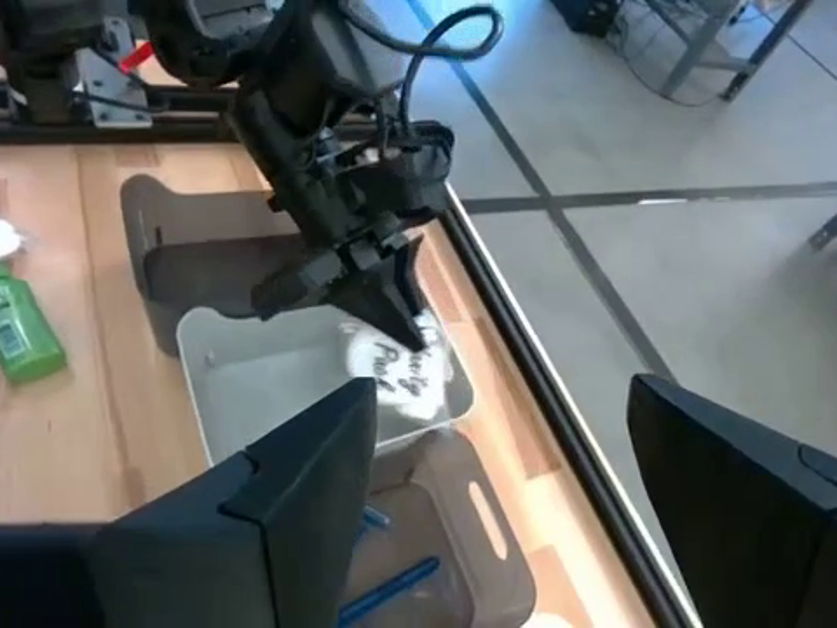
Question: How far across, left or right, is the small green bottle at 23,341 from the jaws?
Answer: Measured left/right from the fingertips, the small green bottle at 23,341 sits 324 mm to the left.

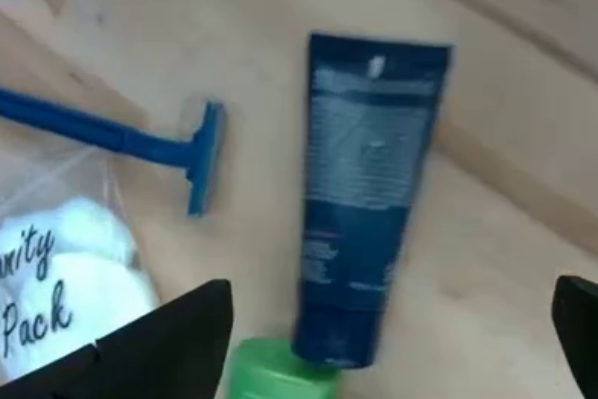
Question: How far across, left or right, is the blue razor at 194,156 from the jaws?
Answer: Measured left/right from the fingertips, the blue razor at 194,156 sits 67 mm to the left.

